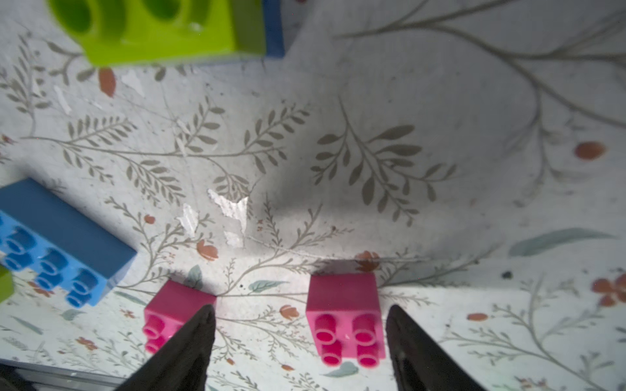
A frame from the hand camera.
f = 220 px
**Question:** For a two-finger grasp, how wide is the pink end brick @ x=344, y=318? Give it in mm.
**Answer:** About 31 millimeters

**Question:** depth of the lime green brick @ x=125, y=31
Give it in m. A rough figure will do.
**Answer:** About 0.04 meters

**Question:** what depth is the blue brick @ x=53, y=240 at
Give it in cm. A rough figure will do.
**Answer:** About 11 centimeters

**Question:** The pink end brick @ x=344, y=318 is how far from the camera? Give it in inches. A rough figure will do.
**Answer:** About 4 inches

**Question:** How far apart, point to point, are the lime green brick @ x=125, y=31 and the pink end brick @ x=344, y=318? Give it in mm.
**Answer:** About 107 millimeters

